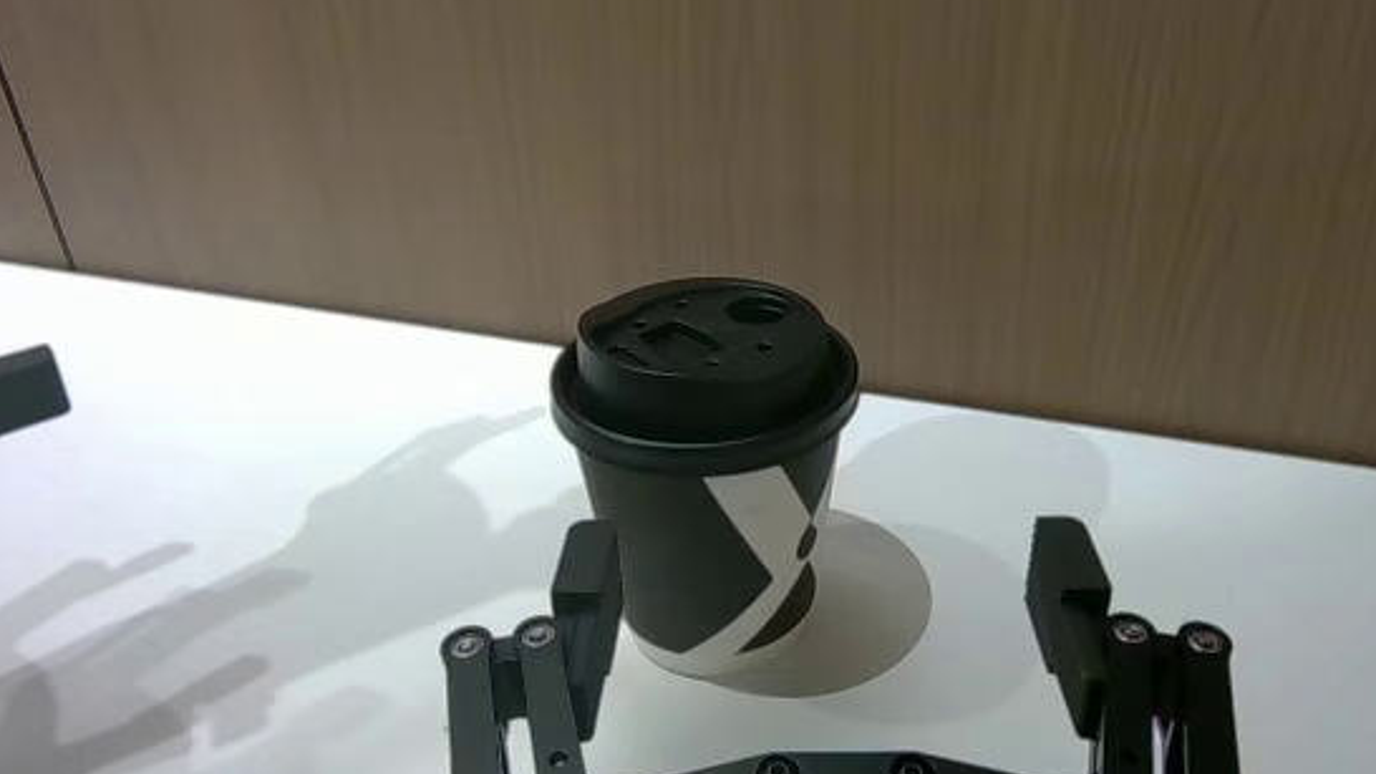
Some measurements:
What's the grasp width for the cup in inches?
About 3.1 in.
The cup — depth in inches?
About 10.4 in.
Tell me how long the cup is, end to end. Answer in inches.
About 4.5 in.
